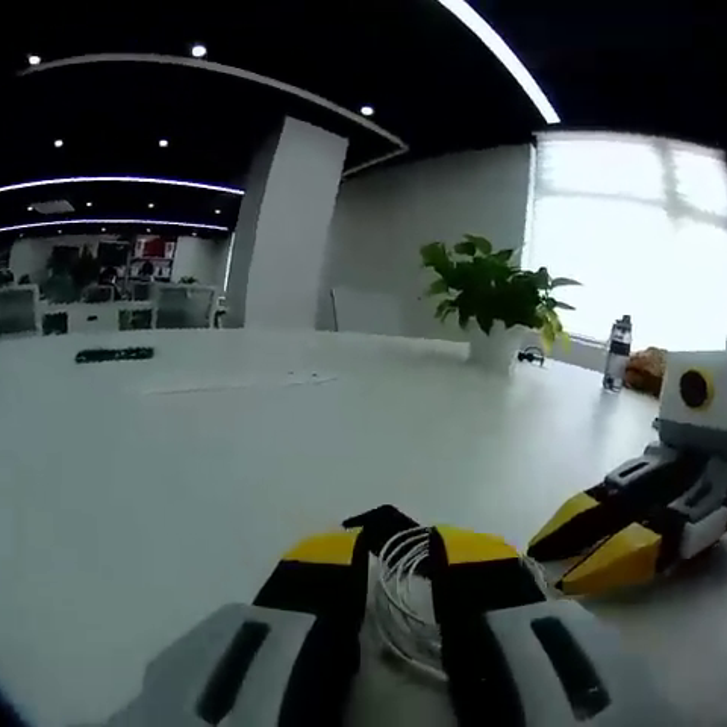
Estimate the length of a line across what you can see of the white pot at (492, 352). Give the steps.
Actual size ≈ 12.4 cm
Opposite edges: (470, 341), (516, 351)
Apparent size = √((516 - 470)² + (351 - 341)²) = 47 px
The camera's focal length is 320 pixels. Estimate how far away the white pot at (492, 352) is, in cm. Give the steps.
Depth = focal length × actual size / apparent size = 320 × 12.4 / 47 = 84.4 cm
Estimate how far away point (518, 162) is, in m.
2.051
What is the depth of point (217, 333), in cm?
72.6
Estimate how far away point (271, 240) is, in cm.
234.8
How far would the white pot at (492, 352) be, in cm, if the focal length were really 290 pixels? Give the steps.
Depth = focal length × actual size / apparent size = 290 × 12.4 / 47 = 76.5 cm
